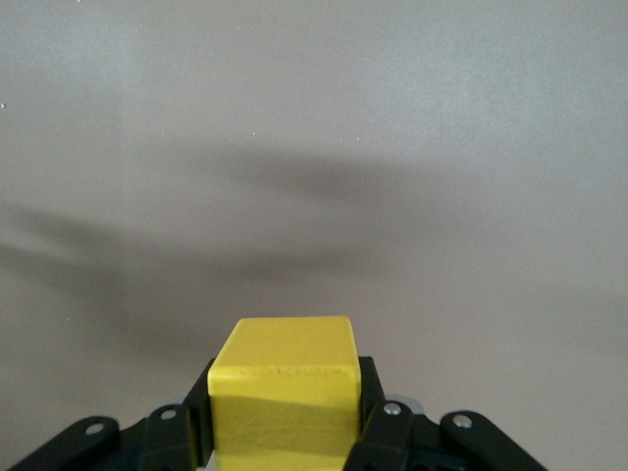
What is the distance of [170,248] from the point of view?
0.43 m

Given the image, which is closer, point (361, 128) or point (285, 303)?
point (361, 128)

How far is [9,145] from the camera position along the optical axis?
441mm

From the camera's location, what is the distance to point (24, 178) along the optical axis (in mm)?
448

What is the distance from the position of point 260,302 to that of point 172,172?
0.17 meters

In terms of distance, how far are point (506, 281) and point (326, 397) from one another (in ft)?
1.01

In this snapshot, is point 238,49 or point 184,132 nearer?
point 238,49

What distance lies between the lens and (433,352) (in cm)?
40.3

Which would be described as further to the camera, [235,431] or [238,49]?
[238,49]

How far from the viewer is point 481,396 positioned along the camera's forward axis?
40.5 cm

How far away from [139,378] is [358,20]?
0.49 meters

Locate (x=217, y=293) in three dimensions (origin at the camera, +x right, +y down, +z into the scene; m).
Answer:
(-0.114, 0.065, 0.437)

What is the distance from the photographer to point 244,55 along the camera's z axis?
360mm

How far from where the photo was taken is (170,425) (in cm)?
10.8

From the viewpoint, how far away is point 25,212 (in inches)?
18.17

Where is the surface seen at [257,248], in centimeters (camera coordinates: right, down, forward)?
(-6.4, 1.3, 41.2)

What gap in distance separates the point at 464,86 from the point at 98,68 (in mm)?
366
